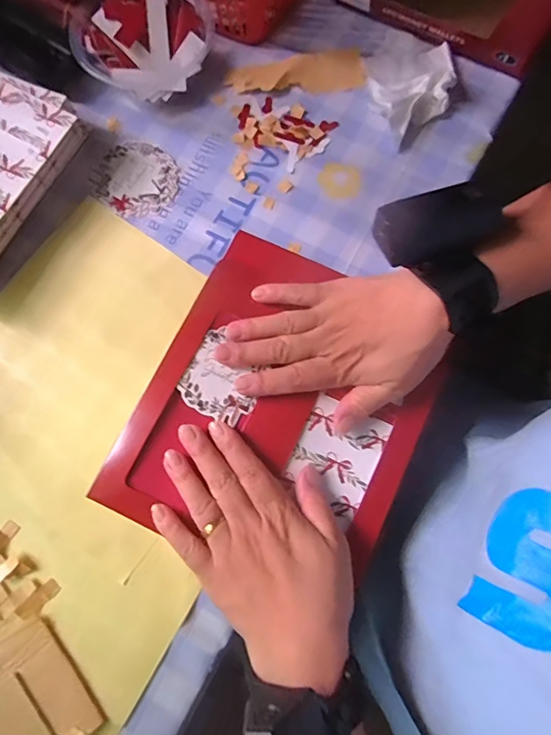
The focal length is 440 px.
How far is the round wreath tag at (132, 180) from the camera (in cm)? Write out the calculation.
Edge pixels: (95, 190), (178, 190)
True span ≈ 7.2 cm
Apparent span = 178 - 95 = 83 px
Depth = focal length × true span / apparent span = 440 × 7.2 / 83 = 38.2 cm
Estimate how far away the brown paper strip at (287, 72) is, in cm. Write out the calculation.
Edge pixels: (225, 81), (365, 68)
True span ≈ 12.7 cm
Apparent span = √((365 - 225)² + (81 - 68)²) = 141 px
Depth = focal length × true span / apparent span = 440 × 12.7 / 141 = 39.6 cm
